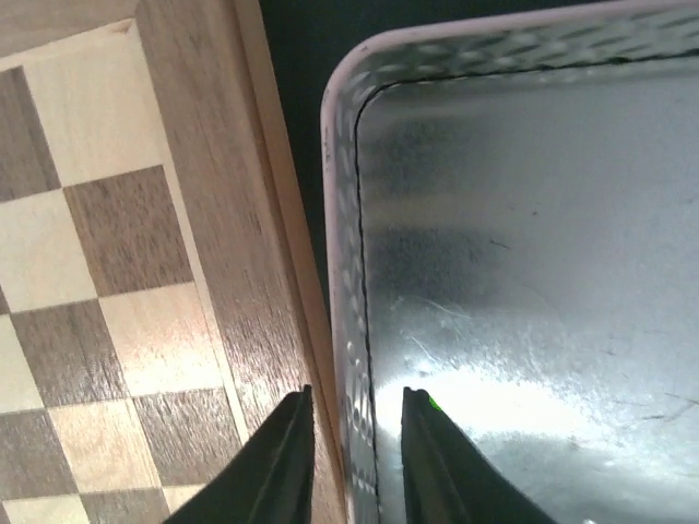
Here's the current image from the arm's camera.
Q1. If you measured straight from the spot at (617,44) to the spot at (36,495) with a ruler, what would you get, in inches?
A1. 8.2 inches

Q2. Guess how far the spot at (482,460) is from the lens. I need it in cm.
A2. 6.1 centimeters

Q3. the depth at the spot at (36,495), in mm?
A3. 137 millimeters

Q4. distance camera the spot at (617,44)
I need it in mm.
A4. 95 millimeters

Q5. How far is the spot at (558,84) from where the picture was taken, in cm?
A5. 10.9 centimeters

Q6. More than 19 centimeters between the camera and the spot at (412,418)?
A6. no

